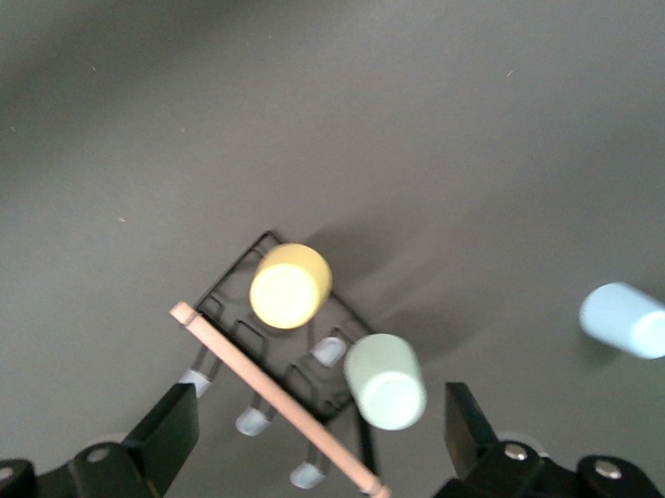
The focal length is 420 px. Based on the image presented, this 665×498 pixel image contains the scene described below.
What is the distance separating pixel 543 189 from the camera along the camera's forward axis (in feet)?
1.658

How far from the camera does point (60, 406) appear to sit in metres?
0.529

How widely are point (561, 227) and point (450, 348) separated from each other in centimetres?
20.5

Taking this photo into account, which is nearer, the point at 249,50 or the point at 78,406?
the point at 249,50

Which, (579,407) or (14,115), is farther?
(579,407)

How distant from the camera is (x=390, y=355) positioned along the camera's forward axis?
40.7 cm

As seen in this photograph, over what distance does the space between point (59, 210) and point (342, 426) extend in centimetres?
43.3

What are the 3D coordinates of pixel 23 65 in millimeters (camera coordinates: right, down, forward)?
(-333, -198, 457)

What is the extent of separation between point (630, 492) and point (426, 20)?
1.603 feet

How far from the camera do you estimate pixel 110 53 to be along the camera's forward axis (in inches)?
18.03

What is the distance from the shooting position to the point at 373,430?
21.79 inches

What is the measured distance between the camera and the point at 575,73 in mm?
482

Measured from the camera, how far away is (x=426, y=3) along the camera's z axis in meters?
0.462

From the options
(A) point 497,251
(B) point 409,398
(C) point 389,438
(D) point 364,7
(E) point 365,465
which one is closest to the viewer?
(B) point 409,398

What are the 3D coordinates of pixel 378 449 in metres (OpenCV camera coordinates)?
(0.061, 0.268, 0.559)

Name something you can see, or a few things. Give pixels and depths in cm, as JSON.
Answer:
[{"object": "light blue cup", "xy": [630, 322], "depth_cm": 46.4}, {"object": "holder", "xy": [231, 279], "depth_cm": 50.9}, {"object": "yellow cup", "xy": [290, 284], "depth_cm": 35.7}, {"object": "green cup", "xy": [385, 382], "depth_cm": 37.2}]

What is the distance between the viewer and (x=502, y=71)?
47.8cm

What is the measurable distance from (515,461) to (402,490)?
553mm
